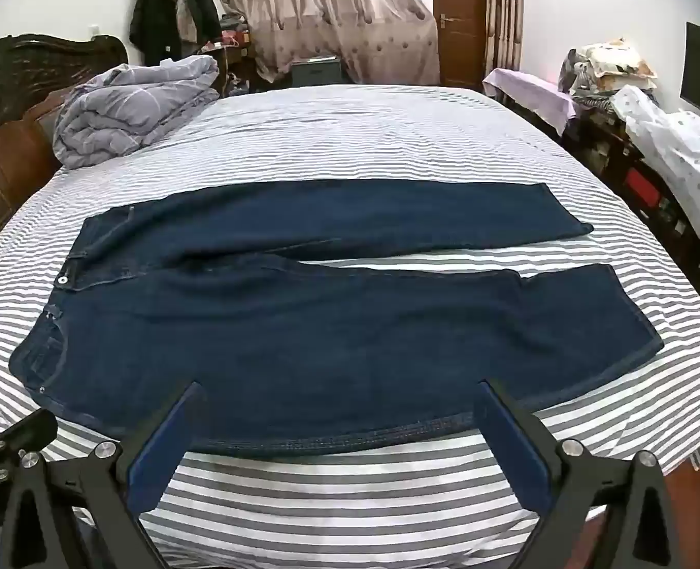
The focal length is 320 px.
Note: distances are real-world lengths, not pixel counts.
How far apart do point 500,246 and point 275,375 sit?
344 mm

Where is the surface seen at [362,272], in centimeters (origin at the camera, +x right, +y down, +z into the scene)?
(1.4, -1.4, 37.8)

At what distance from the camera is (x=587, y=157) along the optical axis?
1.550m

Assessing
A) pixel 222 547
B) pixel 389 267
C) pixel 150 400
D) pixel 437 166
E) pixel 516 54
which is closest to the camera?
pixel 222 547

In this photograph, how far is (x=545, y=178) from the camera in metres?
0.596

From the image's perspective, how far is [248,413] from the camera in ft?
0.859

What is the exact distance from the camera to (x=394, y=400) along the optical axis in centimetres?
27.1

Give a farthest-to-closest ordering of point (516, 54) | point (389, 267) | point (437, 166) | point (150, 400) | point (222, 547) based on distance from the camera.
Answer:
point (516, 54) → point (437, 166) → point (389, 267) → point (150, 400) → point (222, 547)

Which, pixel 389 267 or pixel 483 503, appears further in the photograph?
pixel 389 267

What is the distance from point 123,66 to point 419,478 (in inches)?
53.47

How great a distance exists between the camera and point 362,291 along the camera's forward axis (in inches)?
14.07

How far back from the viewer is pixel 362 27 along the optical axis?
2480mm

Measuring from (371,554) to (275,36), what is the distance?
371.0 cm

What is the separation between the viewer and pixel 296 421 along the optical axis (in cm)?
25.8

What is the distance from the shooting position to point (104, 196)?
1.978ft

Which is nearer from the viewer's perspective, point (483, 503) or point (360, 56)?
point (483, 503)

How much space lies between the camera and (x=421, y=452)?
24.3cm

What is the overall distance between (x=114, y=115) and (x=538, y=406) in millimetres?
1297

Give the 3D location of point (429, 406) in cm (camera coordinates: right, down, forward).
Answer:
(7.3, 11.0, 26.6)

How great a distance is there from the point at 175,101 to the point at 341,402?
4.060ft

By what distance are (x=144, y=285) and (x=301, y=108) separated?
86.6 cm

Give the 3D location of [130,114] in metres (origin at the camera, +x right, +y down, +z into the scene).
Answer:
(-0.717, -0.576, 0.751)
